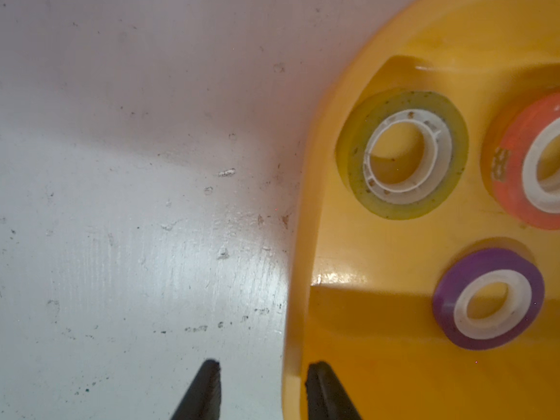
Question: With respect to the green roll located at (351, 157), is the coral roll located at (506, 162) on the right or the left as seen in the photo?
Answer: right

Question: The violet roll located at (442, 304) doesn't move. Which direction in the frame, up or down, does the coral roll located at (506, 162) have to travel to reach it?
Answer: down

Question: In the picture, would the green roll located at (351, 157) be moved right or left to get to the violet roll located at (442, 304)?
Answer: right

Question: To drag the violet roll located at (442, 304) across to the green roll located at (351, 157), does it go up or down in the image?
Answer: up

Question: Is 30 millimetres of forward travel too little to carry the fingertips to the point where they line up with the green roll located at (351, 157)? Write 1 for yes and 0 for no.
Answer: 1

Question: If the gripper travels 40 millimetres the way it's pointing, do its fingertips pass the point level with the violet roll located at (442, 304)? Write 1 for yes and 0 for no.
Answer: 0

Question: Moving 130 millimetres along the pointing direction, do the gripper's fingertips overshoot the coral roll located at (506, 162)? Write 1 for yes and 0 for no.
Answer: 1

